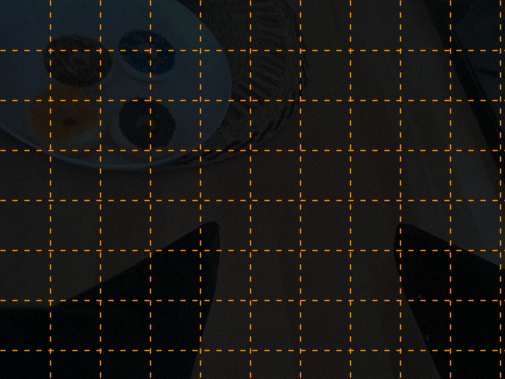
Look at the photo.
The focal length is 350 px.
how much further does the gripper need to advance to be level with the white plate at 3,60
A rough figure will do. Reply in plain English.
7 in forward.
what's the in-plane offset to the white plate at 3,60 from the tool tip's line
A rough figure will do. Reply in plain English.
It needs 9 in to the left and 2 in up.
